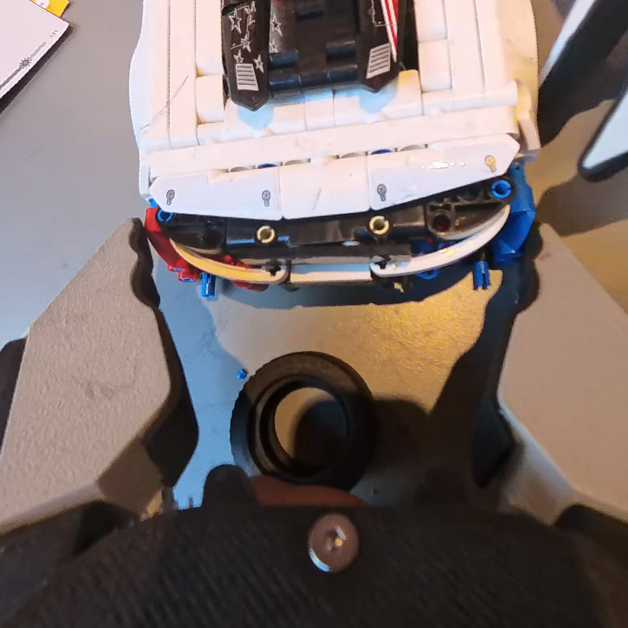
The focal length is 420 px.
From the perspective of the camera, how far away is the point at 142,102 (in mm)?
120

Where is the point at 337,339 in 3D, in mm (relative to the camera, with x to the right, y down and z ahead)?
(9, 8, 150)

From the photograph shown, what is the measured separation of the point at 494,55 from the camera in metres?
0.10

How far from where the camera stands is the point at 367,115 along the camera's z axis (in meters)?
0.10

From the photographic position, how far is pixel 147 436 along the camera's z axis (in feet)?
0.23

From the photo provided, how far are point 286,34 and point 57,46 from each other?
0.15 m

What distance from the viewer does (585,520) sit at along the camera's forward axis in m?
0.06

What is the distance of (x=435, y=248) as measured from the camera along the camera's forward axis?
0.388ft

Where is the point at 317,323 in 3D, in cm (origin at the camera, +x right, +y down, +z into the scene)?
(0.2, 0.2, 15.2)

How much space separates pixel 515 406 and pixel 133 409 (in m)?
0.06

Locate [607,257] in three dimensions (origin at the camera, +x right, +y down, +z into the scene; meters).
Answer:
(0.099, -0.019, 0.134)

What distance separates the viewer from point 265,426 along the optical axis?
140 millimetres

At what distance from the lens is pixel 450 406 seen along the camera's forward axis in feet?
0.46

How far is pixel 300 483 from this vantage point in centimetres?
12.8
